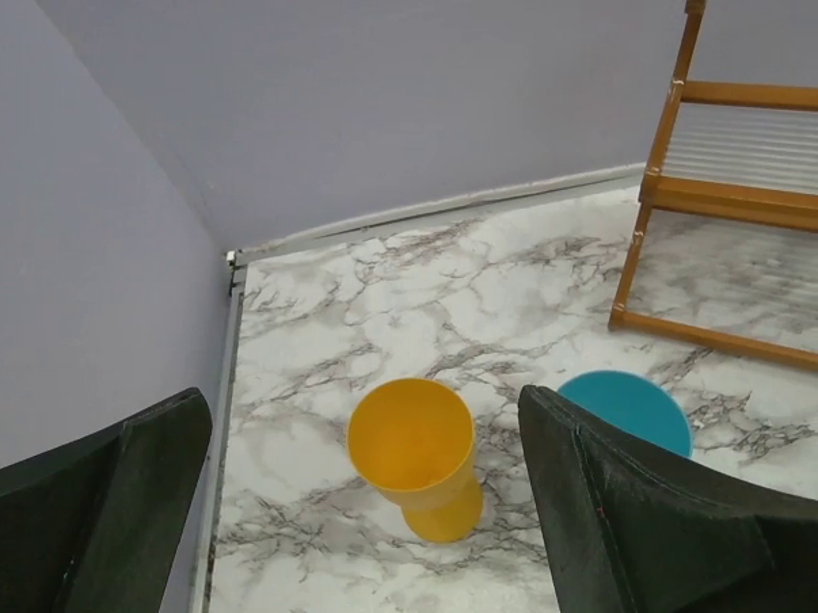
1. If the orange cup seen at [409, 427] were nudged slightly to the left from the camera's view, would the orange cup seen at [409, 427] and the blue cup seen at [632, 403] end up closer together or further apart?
Further apart.
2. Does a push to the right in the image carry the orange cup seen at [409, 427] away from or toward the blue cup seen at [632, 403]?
Toward.
